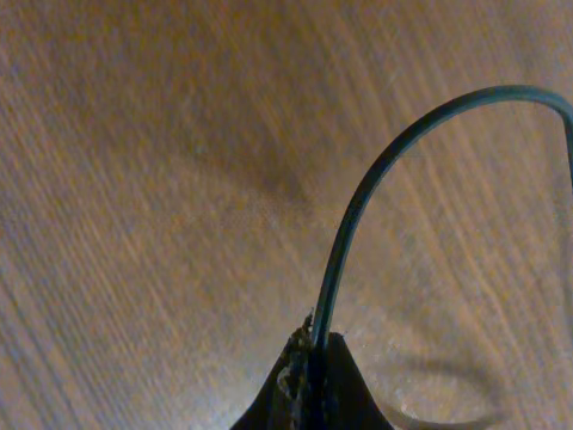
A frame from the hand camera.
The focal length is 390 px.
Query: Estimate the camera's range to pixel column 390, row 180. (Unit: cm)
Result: I'd estimate 13 cm.
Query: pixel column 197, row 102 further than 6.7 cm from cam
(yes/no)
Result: yes
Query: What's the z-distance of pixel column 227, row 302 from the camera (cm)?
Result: Approximately 12 cm.
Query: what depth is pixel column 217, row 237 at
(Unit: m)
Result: 0.12 m from the camera.
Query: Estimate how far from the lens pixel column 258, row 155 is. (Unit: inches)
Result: I'd estimate 5 in.
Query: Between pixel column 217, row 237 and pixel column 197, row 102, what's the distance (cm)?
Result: Just about 4 cm.
